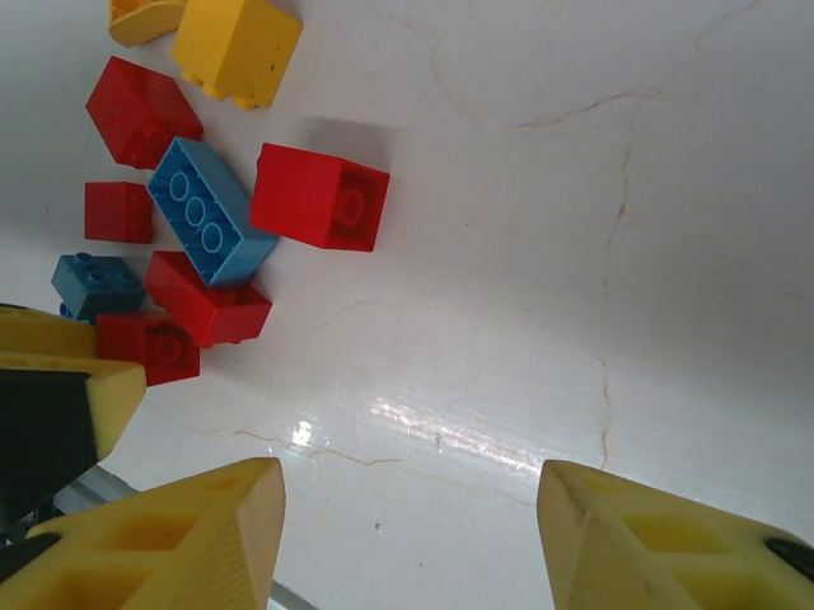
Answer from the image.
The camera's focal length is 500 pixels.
| the light blue brick at (201, 200) aperture needed | 36 mm |
| the yellow studded plastic brick at (233, 50) → the light blue brick at (201, 200) length | 62 mm |
| true length of the light blue brick at (201, 200) | 69 mm |
| depth reading for the yellow studded plastic brick at (233, 50) | 194 mm |
| depth at the light blue brick at (201, 200) | 215 mm |
